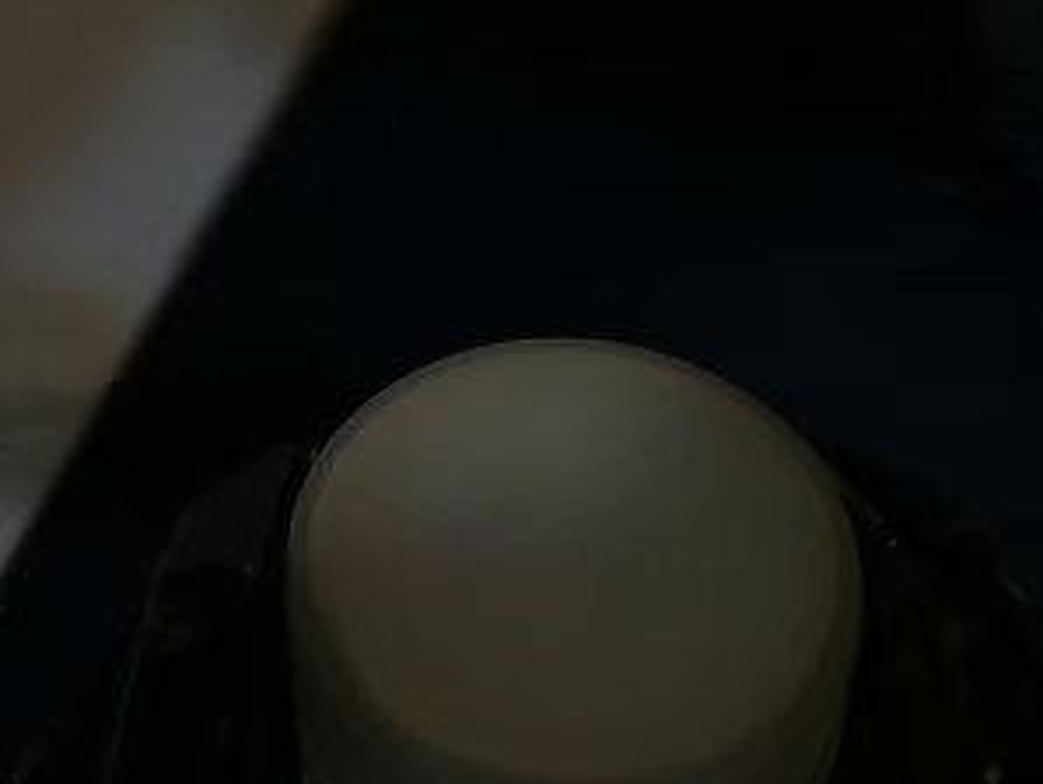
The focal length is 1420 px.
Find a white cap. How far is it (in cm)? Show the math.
Location: (575, 568)
Edges: (292, 617), (855, 617)
Size in the image = 855 - 292 = 563 px
Actual size ≈ 3.3 cm
Distance from the camera = focal length × actual size / size in the image = 1420 × 3.3 / 563 = 8.3 cm
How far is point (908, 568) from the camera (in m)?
0.084
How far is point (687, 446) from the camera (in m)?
0.091
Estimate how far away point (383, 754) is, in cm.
7.8
